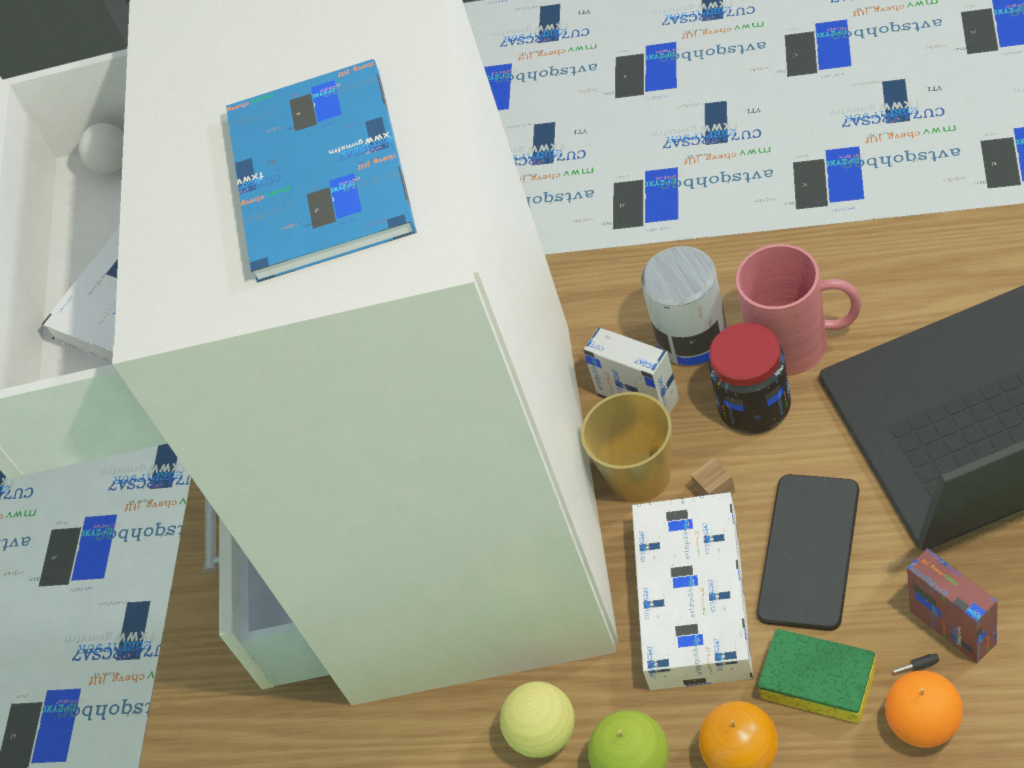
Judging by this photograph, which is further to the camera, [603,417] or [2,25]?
[2,25]

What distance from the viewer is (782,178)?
268.8 centimetres

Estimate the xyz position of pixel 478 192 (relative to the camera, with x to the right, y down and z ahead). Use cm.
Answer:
(-2.5, -14.0, 125.0)

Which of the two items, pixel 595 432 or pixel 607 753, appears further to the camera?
pixel 595 432

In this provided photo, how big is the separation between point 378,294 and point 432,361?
0.250 ft

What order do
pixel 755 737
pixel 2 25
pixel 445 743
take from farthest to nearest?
pixel 2 25, pixel 445 743, pixel 755 737

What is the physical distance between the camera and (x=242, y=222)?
47.99 inches

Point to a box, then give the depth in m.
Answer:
(952,605), 1.450 m

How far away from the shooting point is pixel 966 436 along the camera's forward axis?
161.5 centimetres

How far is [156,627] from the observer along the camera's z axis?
2.463 metres

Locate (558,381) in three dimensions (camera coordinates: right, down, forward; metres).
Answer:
(0.043, -0.002, 1.560)

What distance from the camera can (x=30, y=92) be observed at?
143.9 centimetres

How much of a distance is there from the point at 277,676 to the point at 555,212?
130.5 cm

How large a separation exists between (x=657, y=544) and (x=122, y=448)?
1.746 feet

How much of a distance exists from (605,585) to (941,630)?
304mm

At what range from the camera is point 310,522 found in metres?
1.351

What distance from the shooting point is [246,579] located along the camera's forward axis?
1.583m

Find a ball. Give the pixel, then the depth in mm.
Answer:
(102, 148), 1443 mm

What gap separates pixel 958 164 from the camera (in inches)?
103.38
